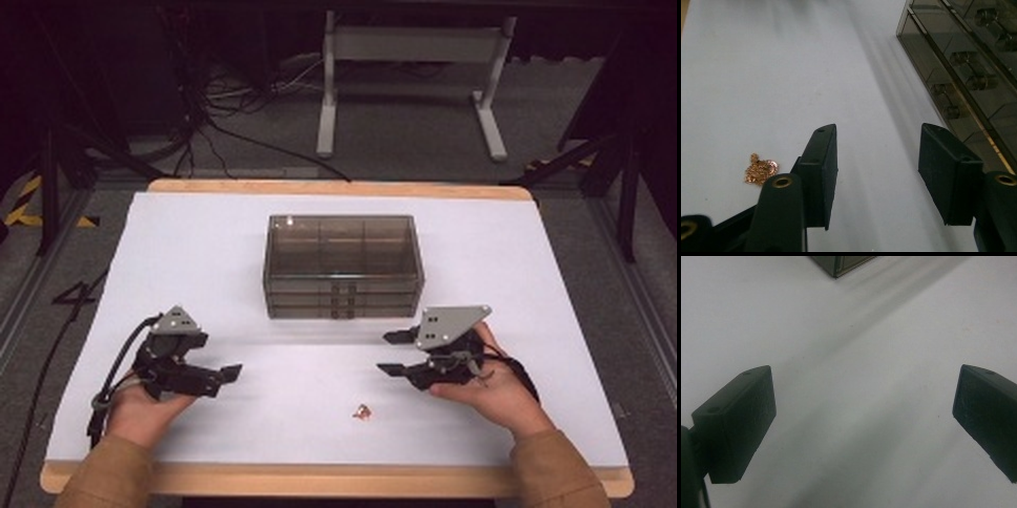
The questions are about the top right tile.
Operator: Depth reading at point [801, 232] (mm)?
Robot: About 49 mm.
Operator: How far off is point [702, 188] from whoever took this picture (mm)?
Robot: The depth is 148 mm.
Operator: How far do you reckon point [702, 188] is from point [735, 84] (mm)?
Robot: Around 90 mm, point to point.
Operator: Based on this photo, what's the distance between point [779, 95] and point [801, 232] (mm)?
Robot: approx 163 mm
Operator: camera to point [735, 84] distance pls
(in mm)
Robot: That's 197 mm.
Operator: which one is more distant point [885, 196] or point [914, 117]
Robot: Point [914, 117], it's more distant.
